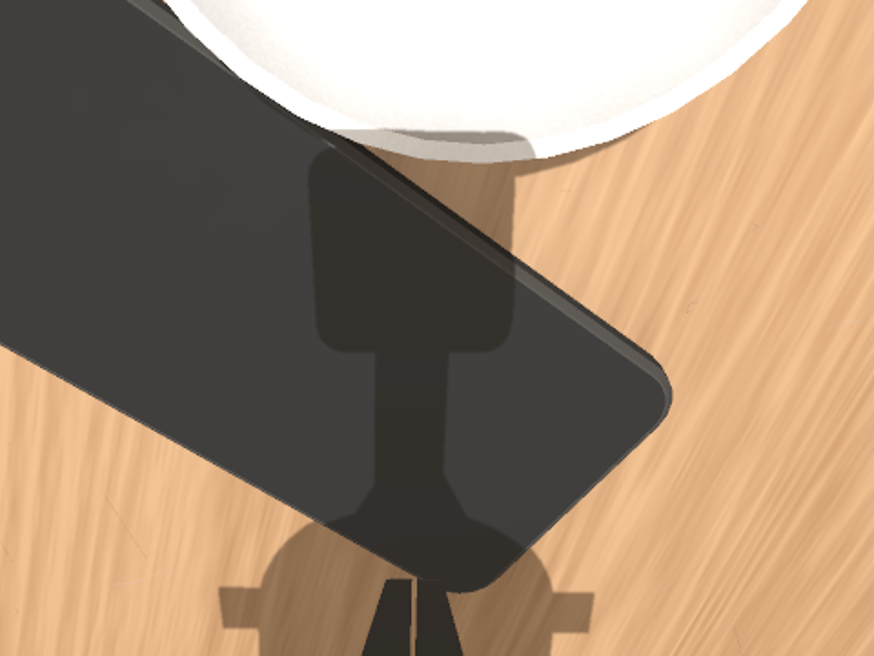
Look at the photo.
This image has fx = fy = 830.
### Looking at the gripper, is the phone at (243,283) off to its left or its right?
left

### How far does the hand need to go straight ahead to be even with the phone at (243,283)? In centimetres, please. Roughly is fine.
7

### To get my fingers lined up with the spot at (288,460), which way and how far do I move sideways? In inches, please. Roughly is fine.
1 to the left

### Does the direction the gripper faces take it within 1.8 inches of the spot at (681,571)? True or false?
false

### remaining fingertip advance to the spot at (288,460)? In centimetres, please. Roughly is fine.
7

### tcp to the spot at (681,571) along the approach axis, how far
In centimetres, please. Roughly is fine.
8

